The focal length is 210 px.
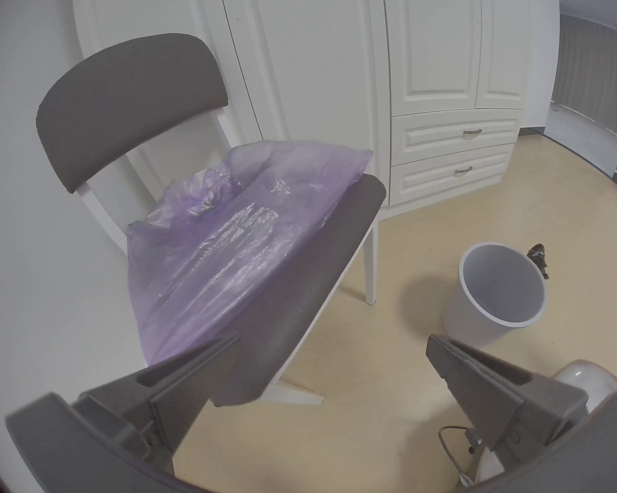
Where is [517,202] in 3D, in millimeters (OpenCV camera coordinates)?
(1074, -218, 724)

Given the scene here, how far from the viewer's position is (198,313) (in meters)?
0.154

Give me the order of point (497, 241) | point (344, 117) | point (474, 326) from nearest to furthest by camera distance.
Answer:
point (474, 326) < point (344, 117) < point (497, 241)

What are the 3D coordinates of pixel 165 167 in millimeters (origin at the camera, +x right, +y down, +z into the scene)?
(-426, -225, 518)

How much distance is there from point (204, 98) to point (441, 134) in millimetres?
763

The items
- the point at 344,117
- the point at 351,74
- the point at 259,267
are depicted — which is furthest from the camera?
the point at 344,117

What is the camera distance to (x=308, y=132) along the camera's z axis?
0.546 m

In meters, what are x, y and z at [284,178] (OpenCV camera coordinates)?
(-0.030, -0.082, 0.243)

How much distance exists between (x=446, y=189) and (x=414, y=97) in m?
0.488

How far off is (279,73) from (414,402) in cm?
90.8

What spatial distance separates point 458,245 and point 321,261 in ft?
2.386

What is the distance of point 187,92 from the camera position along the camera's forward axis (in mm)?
326

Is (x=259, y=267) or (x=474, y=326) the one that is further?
(x=474, y=326)

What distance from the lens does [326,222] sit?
0.855ft

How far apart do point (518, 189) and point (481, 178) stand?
1.008 feet

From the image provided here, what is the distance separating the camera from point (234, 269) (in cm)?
17.1

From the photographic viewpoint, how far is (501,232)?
653 mm

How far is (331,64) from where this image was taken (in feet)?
1.365

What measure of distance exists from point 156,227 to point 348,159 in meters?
0.290

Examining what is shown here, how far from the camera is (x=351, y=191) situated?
30.0 centimetres

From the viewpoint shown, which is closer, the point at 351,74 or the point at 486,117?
the point at 351,74

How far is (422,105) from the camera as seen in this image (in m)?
0.518

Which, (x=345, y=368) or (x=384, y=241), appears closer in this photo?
(x=345, y=368)
